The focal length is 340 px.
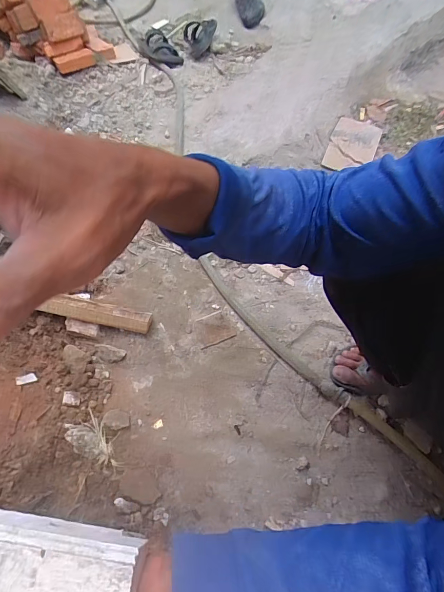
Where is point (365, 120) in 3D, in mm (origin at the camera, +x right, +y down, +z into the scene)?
(467, -569, 1120)

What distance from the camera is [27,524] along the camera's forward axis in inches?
12.35

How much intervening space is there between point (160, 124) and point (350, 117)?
0.625 m

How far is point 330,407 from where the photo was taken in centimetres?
69.4

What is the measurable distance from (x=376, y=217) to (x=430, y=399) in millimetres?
353

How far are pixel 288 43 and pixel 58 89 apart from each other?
2.938ft

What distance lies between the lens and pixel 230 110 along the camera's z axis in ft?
3.664

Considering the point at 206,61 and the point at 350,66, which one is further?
the point at 206,61

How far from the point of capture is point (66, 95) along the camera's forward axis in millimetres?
1288

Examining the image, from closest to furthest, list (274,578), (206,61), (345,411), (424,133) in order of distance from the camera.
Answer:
(274,578) → (345,411) → (424,133) → (206,61)

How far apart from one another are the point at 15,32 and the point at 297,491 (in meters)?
1.887

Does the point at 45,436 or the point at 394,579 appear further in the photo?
the point at 45,436

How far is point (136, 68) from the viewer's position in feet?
4.411

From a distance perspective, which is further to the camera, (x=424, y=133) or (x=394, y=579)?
(x=424, y=133)

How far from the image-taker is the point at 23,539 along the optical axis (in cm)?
29.4

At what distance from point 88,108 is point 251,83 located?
1.891 ft

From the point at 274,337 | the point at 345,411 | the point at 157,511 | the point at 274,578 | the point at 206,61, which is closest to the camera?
the point at 274,578

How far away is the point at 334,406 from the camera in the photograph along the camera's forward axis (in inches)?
27.28

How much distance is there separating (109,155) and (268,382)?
0.634 m

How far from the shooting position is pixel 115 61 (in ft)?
4.611

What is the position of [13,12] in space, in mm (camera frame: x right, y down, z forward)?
(-813, -1106, 1344)

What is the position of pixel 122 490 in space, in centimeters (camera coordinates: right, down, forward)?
(-17.2, 33.7, 59.7)

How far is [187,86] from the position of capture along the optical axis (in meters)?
1.238
